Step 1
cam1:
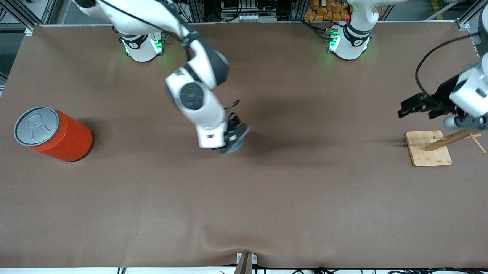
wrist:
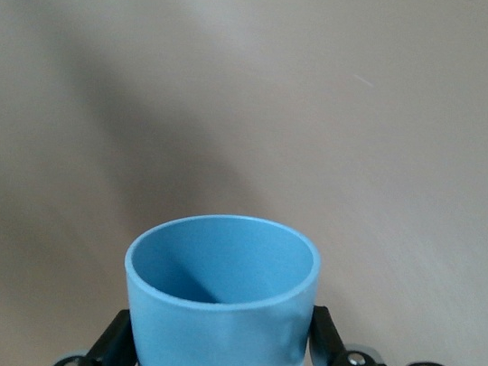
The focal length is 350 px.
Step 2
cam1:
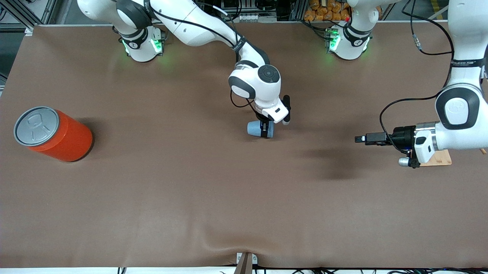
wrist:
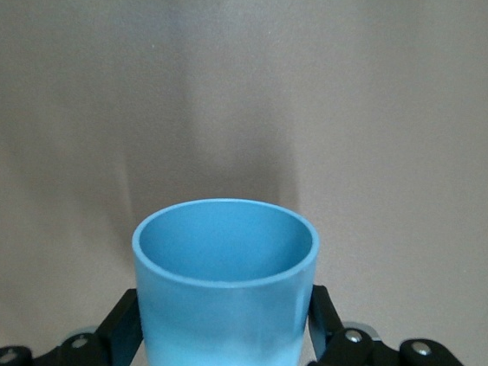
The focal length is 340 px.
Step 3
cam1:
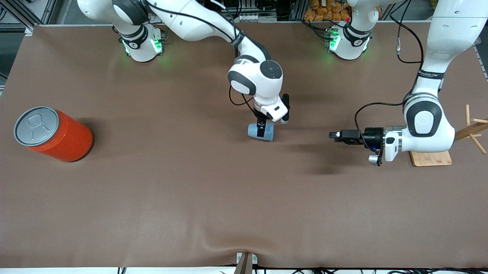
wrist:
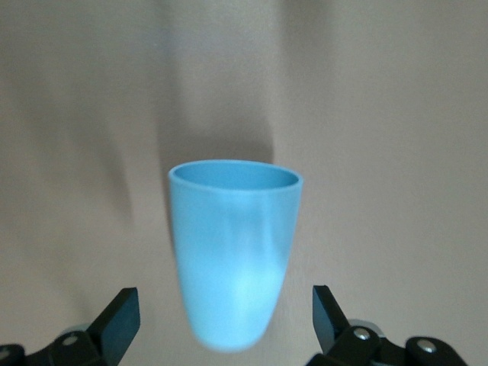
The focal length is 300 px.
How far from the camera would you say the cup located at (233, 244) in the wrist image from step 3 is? 17.4 centimetres
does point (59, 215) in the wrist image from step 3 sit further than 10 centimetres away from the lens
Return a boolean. True
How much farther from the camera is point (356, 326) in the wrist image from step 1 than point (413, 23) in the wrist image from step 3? 9.5 centimetres
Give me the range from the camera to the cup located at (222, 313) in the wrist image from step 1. 10.9 centimetres
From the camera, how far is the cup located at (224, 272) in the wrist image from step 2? 17.6 centimetres
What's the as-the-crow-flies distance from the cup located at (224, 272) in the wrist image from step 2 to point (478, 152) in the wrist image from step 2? 16.6 centimetres
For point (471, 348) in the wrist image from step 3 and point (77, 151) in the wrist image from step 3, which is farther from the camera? Point (471, 348) in the wrist image from step 3
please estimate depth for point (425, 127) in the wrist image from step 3 22.7 centimetres
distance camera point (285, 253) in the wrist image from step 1 15.9 centimetres
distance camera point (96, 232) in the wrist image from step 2 18.4 centimetres
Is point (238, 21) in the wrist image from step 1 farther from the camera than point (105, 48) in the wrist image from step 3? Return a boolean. True
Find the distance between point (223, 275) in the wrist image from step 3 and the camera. 18.0 centimetres
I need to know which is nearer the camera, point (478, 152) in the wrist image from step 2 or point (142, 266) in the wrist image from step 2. Point (142, 266) in the wrist image from step 2
